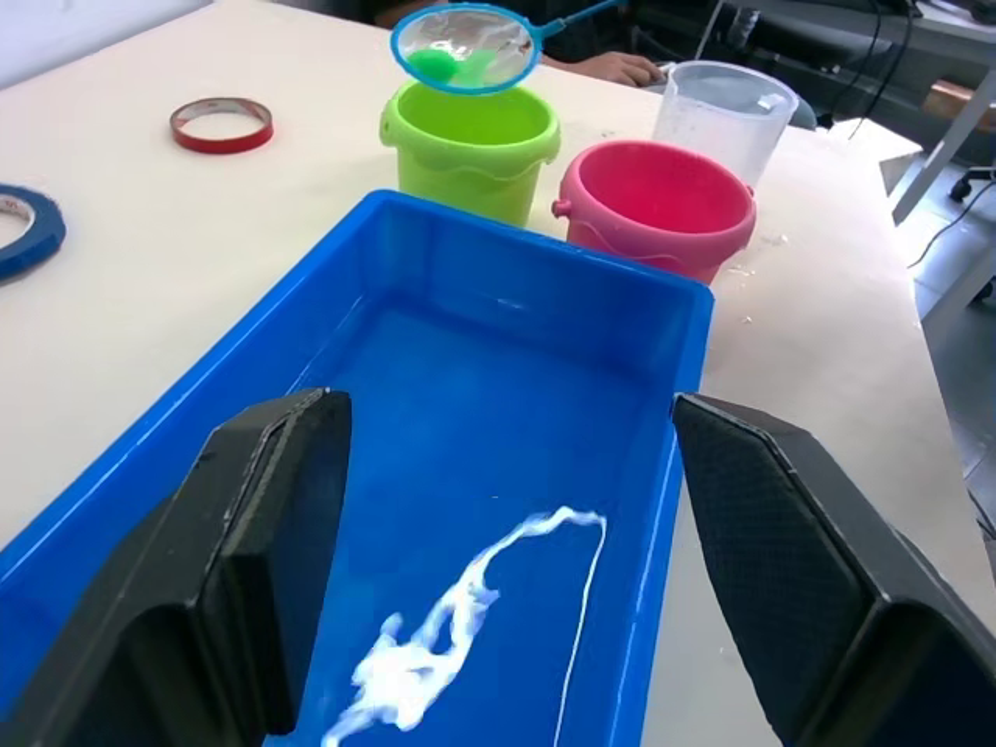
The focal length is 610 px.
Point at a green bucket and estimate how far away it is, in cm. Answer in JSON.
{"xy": [472, 151], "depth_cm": 34.0}
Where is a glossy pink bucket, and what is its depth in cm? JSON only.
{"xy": [651, 203], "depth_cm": 40.6}
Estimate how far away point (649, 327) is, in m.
0.315
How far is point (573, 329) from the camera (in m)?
0.330
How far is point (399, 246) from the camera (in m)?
0.339
